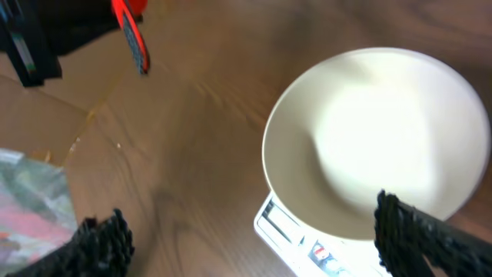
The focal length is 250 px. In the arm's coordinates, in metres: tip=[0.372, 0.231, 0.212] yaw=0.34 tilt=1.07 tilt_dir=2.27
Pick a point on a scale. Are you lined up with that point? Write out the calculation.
Scale: at (317, 255)
Spot straight below the gripper: (357, 263)
Error right in the picture ≈ -0.040 m
Error up in the picture ≈ 0.010 m
Picture right, in the arm's axes = (cos(yaw), sin(yaw)) = (cos(0.34), sin(0.34)) = (0.943, 0.333)
Picture up, in the arm's axes = (-sin(yaw), cos(yaw)) = (-0.333, 0.943)
Move = error right × picture right + error up × picture up = -0.040 × (0.943, 0.333) + 0.010 × (-0.333, 0.943) = (-0.041, -0.004) m
Target = tip + move = (0.372, 0.231) + (-0.041, -0.004) = (0.331, 0.227) m
Length of the move = √((-0.041)² + (-0.004)²) = 0.041 m
Lined up (within 0.02 m)? 0.041 ≥ 0.02, so no
